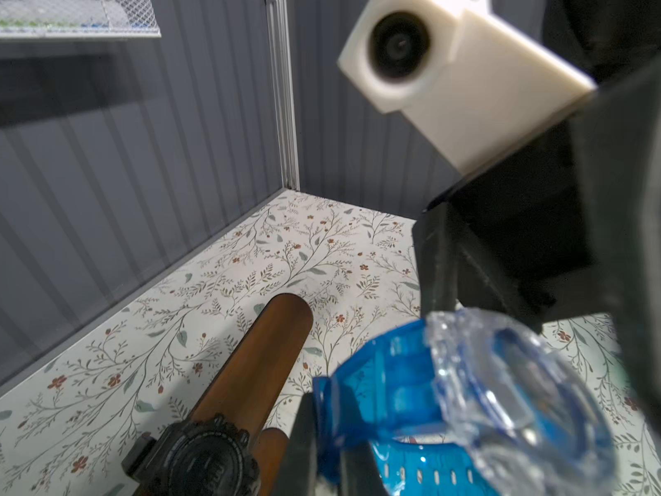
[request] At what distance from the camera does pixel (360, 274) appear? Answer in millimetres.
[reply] 520 mm
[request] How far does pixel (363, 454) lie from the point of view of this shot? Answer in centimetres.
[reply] 6.7 cm
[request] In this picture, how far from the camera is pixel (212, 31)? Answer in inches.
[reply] 20.6 in
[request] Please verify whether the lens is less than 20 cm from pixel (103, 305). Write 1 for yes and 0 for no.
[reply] 0
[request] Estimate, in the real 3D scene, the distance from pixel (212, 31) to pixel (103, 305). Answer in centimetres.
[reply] 51.1 cm
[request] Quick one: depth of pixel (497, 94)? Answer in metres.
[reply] 0.093 m
